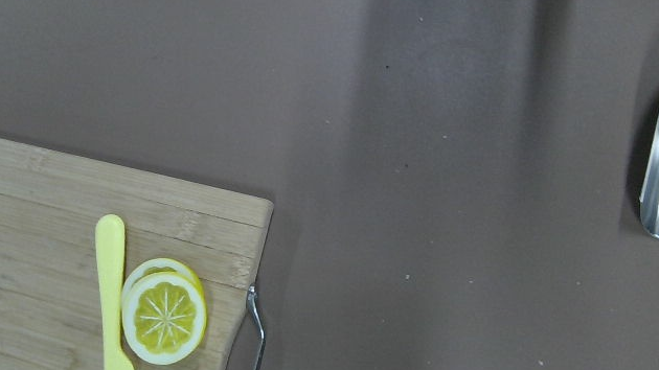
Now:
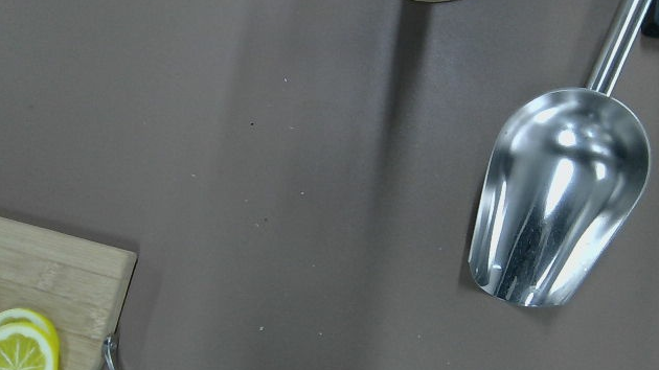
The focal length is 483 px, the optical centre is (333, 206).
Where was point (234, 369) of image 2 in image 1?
[381, 319]
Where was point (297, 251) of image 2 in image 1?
[441, 197]
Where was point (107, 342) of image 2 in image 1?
[251, 291]
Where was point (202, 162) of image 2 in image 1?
[335, 108]
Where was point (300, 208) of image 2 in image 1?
[443, 152]
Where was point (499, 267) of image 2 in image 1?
out of view
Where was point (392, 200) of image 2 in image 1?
[543, 141]
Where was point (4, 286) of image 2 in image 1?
[144, 237]
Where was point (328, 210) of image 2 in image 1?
[474, 154]
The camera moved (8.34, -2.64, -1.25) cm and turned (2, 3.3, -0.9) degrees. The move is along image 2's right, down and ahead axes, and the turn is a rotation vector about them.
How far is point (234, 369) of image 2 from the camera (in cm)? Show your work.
Match in image 1: (381, 319)
Lens distortion: small
Corrected for the turn = (381, 319) rotated by (-2, -3.3, 0.9) degrees = (351, 337)
Parallax in x = 351 - 234 = 117 px
Pixels from centre = 351 - 333 = 18 px
Depth = (focal length × move right - pixels from centre × move ahead) / parallax = (483 × 8.34 - 18 × (-1.25)) / 117 = (4028.22 - (-22.5)) / 117 = 4050.72 / 117 = 34.6 cm
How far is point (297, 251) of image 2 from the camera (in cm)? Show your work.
Match in image 1: (441, 197)
Lens distortion: small
Corrected for the turn = (441, 197) rotated by (-2, -3.3, 0.9) degrees = (412, 215)
Parallax in x = 412 - 297 = 115 px
Pixels from centre = 412 - 333 = 79 px
Depth = (focal length × move right - pixels from centre × move ahead) / parallax = (483 × 8.34 - 79 × (-1.25)) / 115 = (4028.22 - (-98.75)) / 115 = 4126.97 / 115 = 35.9 cm
